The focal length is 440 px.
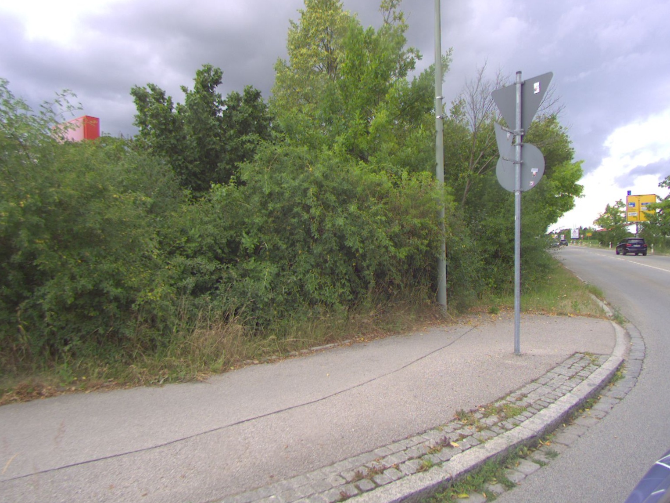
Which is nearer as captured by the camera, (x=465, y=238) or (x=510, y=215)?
(x=465, y=238)

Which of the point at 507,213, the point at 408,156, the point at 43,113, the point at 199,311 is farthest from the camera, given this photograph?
the point at 507,213

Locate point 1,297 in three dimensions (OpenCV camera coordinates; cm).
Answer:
(-343, 45, 436)

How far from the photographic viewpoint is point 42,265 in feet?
13.1

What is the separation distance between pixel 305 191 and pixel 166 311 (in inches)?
102

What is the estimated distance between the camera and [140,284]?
4.68 m

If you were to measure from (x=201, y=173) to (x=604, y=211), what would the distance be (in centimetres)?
8525

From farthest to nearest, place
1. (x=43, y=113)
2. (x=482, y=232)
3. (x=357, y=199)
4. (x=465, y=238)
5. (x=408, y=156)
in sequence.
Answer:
1. (x=482, y=232)
2. (x=465, y=238)
3. (x=408, y=156)
4. (x=357, y=199)
5. (x=43, y=113)

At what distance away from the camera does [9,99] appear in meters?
3.65

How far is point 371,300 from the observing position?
7204 millimetres

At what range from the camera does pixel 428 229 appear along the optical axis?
7.39 metres

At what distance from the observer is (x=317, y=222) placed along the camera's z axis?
20.0 feet

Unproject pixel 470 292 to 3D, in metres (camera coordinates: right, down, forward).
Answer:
(2.57, 0.75, 8.37)

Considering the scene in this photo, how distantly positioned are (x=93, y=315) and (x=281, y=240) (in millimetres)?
2492

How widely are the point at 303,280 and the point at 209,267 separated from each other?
1.29 metres

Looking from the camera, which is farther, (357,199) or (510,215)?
(510,215)

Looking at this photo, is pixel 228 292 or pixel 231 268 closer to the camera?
pixel 228 292

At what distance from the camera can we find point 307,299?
6264 millimetres

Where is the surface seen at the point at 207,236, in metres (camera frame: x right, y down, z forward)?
(-1.73, -0.20, 5.86)

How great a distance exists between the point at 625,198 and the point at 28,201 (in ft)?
269

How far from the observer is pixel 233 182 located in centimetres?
587

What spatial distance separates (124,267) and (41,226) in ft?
3.09

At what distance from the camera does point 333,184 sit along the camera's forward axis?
653 centimetres
